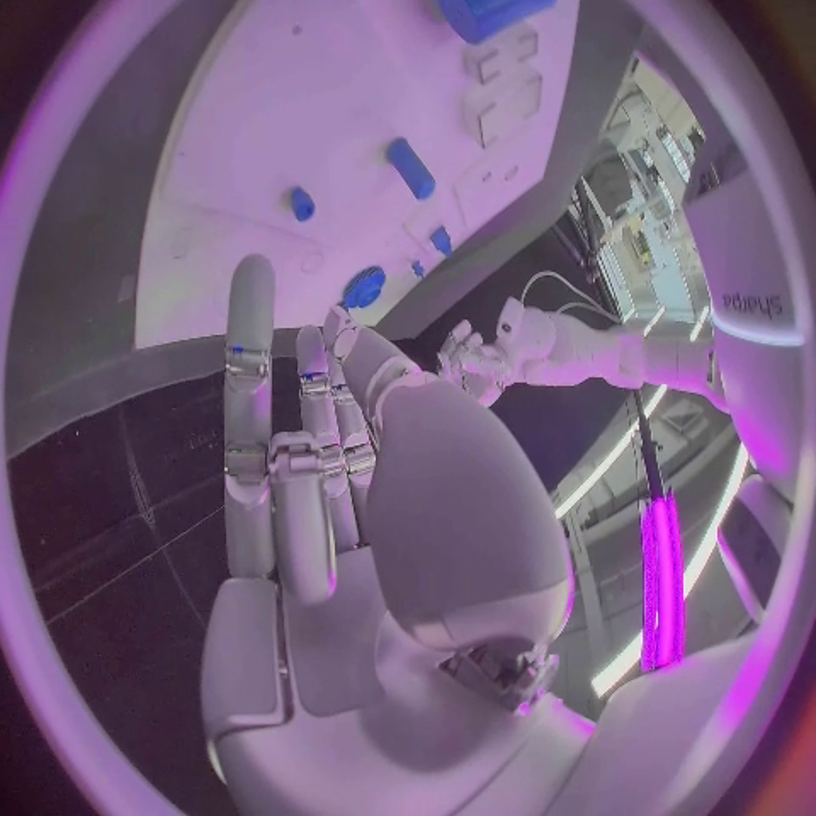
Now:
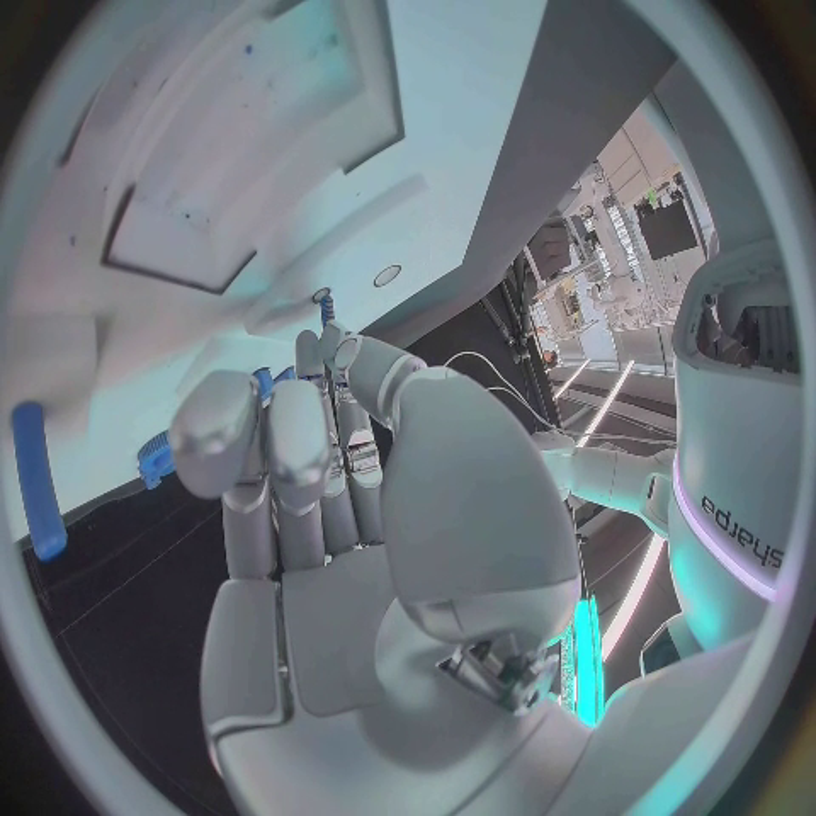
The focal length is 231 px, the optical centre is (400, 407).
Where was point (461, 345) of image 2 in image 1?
[538, 268]
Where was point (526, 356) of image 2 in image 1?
[597, 275]
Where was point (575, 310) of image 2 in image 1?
[644, 251]
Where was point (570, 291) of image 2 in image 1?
[637, 231]
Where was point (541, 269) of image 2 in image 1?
[605, 207]
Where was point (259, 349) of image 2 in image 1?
[447, 206]
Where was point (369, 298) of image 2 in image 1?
[496, 191]
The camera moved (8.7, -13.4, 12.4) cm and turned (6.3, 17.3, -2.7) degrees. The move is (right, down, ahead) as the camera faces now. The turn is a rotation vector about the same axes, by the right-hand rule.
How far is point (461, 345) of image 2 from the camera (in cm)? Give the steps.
Same point in image 1: (538, 268)
Lens distortion: too large to triangulate
Estimated depth ≈ 68.9 cm
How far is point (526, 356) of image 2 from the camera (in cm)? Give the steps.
Same point in image 1: (597, 275)
Lens distortion: too large to triangulate
Estimated depth ≈ 65.5 cm
